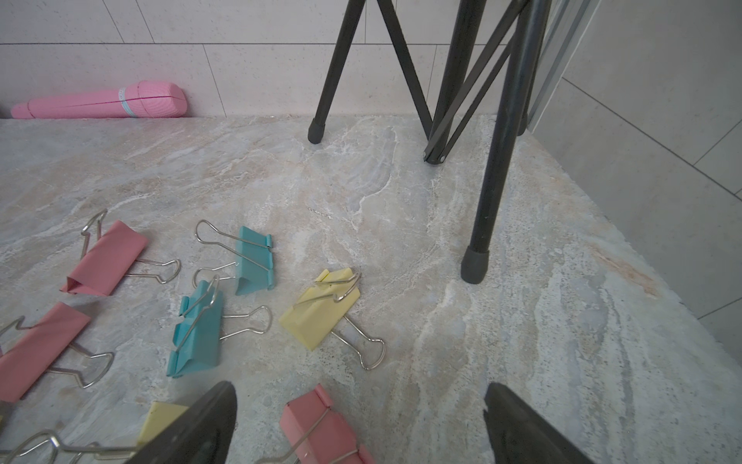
To find the teal clip at [194, 355] in the image after spotting the yellow binder clip at [323, 305], should I look left or right? -> left
From the camera's view, which side of the pink binder clip at [104, 265] should I push, left or right, to slide it toward the yellow binder clip at [323, 305]? -> left
